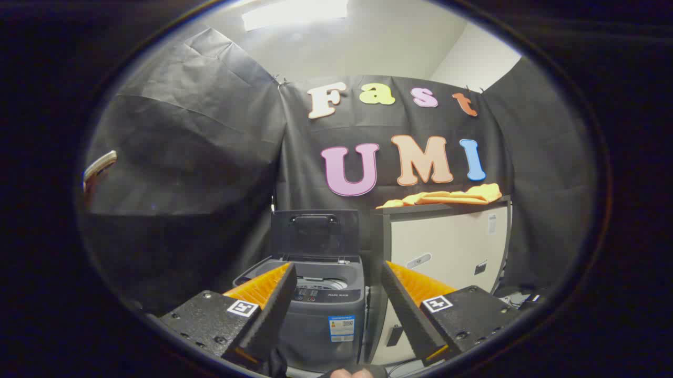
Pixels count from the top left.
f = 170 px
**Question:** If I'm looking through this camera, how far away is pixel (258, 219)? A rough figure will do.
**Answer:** 73 cm.

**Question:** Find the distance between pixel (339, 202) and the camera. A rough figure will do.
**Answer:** 87 cm.

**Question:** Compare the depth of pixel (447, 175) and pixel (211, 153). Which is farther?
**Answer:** Pixel (447, 175).

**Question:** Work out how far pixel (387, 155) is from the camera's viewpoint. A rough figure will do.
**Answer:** 86 cm.

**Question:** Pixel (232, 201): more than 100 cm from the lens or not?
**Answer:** No.

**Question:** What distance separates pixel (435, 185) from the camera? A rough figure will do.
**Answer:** 80 cm.

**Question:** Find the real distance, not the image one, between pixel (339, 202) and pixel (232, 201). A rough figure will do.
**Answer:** 51 cm.

